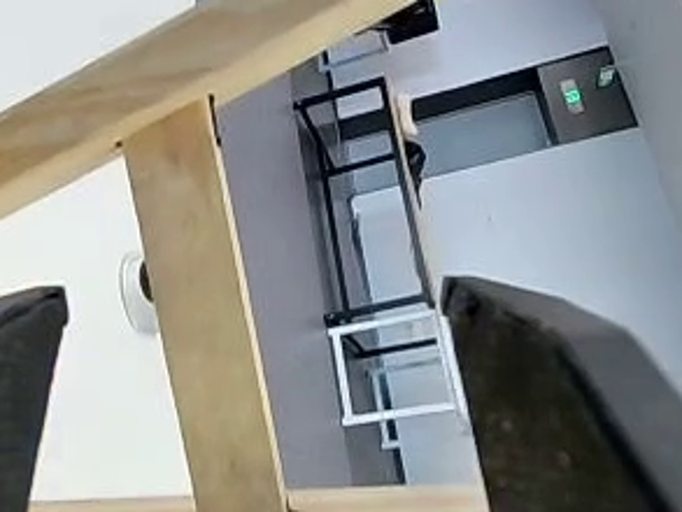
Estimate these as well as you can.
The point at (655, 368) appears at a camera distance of 0.072m.
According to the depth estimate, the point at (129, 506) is 0.181m from the camera.
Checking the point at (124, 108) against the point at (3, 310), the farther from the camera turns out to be the point at (124, 108).
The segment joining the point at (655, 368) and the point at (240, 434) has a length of 0.114m.
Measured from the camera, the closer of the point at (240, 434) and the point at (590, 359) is the point at (590, 359).
